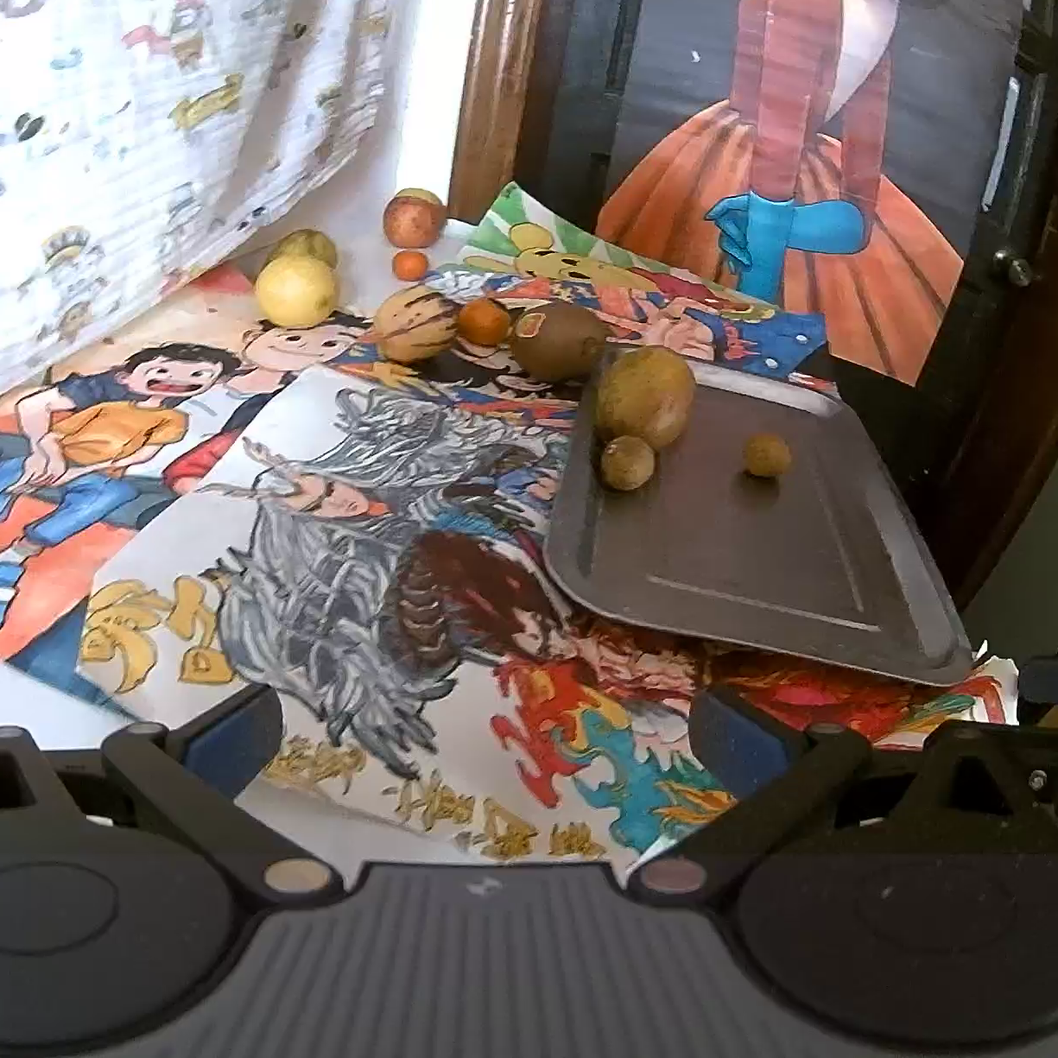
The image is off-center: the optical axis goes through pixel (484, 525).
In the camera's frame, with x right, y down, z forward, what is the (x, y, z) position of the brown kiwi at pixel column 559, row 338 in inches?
(1.8, -4.7, 15.0)

